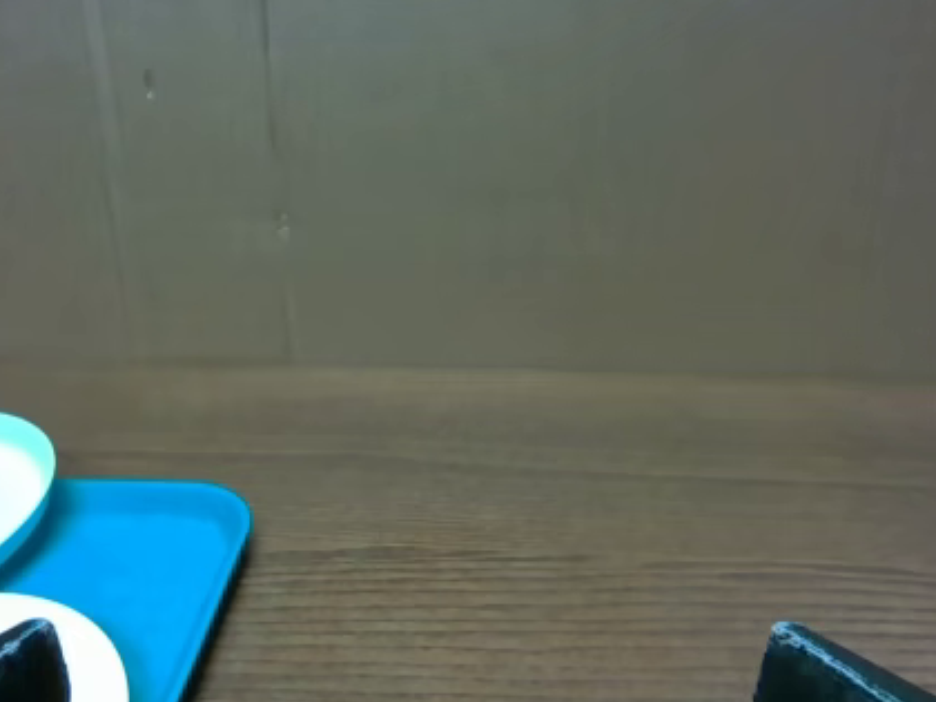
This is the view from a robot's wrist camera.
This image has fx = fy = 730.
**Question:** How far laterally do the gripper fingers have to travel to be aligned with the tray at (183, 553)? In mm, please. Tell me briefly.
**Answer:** About 127 millimeters left, I think.

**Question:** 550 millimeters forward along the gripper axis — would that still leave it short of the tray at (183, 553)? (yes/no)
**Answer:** no

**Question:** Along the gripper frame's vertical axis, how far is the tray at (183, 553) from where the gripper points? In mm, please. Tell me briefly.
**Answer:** Shift 177 millimeters down.

